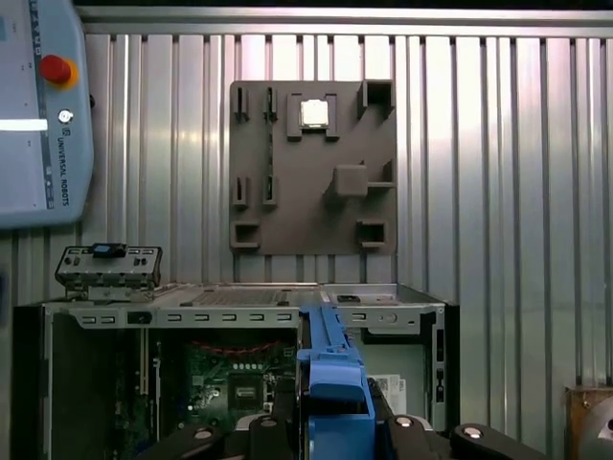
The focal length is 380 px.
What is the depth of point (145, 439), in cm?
44.3
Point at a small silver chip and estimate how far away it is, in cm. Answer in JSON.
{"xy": [313, 109], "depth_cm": 45.9}
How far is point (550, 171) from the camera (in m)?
0.484
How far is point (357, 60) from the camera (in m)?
0.483
